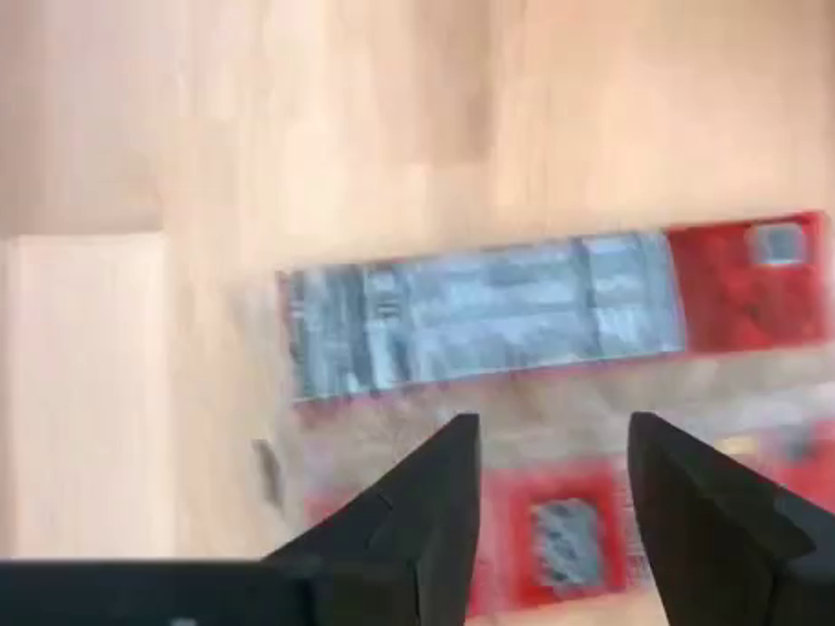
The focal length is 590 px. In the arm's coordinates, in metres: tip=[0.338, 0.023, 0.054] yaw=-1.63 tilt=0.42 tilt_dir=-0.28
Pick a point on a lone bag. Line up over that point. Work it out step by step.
Lone bag: pixel (555, 348)
Spot straight below the gripper: (515, 404)
Offset right in the image ≈ 0.013 m
Offset up in the image ≈ 0.018 m
Image right, in the arm's axes = (cos(yaw), sin(yaw)) = (cos(-1.63), sin(-1.63)) = (-0.059, -0.998)
Image up, in the arm's axes = (-sin(yaw), cos(yaw)) = (0.998, -0.059)
Move = offset right × image right + offset up × image up = 0.013 × (-0.059, -0.998) + 0.018 × (0.998, -0.059) = (0.017, -0.014) m
New position = tip + move = (0.338, 0.023) + (0.017, -0.014) = (0.355, 0.009) m
Distance to move = √(0.017² + (-0.014)²) = 0.022 m
Lined up to begin with (within 0.02 m)? 0.022 ≥ 0.02, so no
